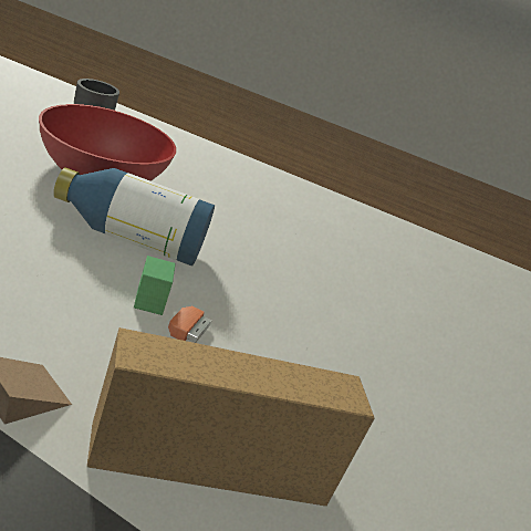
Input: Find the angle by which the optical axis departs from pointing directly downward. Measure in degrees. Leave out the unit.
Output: 63
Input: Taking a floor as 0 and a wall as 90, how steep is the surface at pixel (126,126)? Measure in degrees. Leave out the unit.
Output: 70
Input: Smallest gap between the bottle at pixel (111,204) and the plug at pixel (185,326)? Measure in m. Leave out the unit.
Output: 0.064
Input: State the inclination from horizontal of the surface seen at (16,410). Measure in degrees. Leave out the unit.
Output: 90
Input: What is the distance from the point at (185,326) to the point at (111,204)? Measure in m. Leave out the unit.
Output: 0.144
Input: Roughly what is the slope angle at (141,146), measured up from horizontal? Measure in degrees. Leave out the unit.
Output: 58
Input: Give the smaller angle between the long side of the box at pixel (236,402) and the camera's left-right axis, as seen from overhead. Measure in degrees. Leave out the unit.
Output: 7
